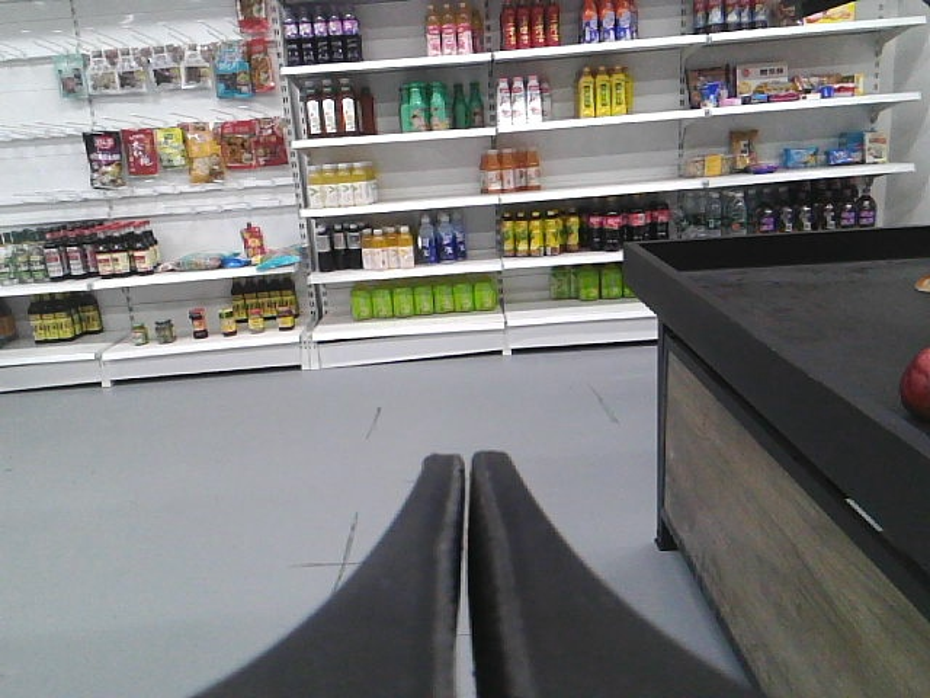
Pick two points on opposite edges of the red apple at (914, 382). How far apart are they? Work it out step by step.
Actual span ~ 6.9 cm
Endpoints: (914, 356), (914, 416)
Span in pixels = 416 - 356 = 60 px
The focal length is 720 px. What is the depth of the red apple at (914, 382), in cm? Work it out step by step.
Depth = focal length * actual span / span in pixels = 720 * 6.9 / 60 = 82.8 cm
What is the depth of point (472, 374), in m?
3.005
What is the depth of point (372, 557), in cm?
8.3
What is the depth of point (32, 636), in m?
1.570
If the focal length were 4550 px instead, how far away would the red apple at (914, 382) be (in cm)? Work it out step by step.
Depth = focal length * actual span / span in pixels = 4550 * 6.9 / 60 = 523.2 cm
